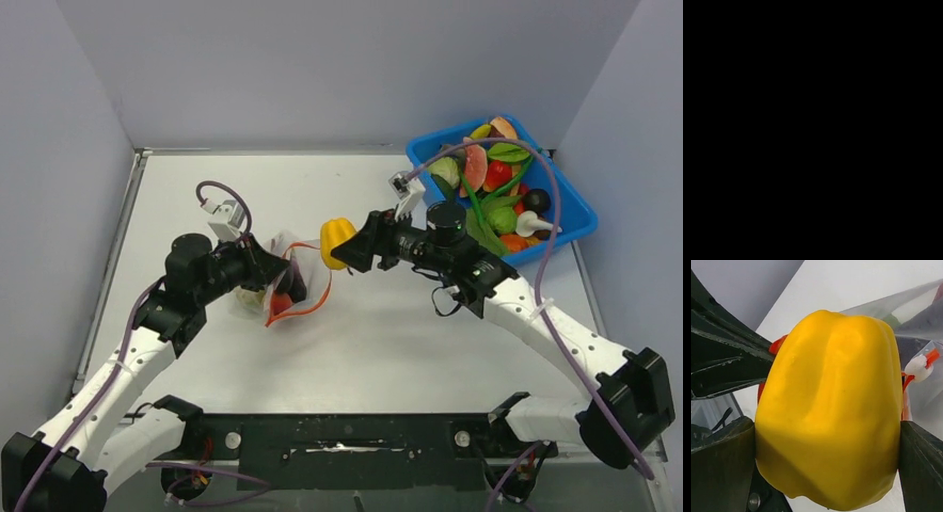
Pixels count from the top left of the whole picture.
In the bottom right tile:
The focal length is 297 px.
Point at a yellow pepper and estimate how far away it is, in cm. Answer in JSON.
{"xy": [830, 406], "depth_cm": 11.9}
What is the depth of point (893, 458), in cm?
12.8
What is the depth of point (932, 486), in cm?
9.6
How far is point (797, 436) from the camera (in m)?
0.121
